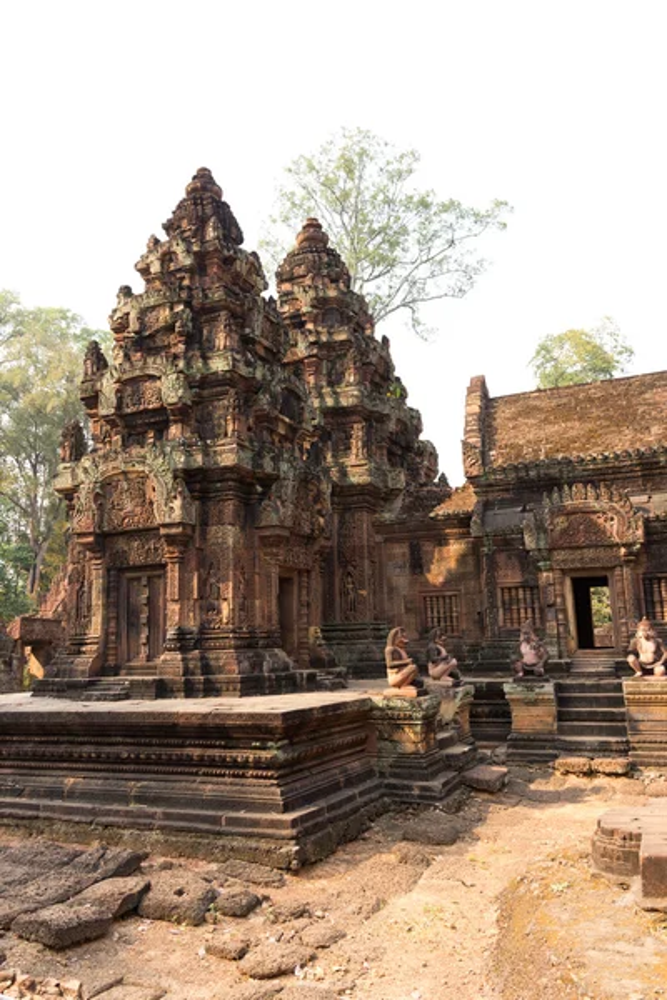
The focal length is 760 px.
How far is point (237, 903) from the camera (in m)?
5.63
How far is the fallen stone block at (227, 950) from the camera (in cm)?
494.9
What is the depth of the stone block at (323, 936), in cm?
515.2
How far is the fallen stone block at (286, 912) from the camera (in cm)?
555.1
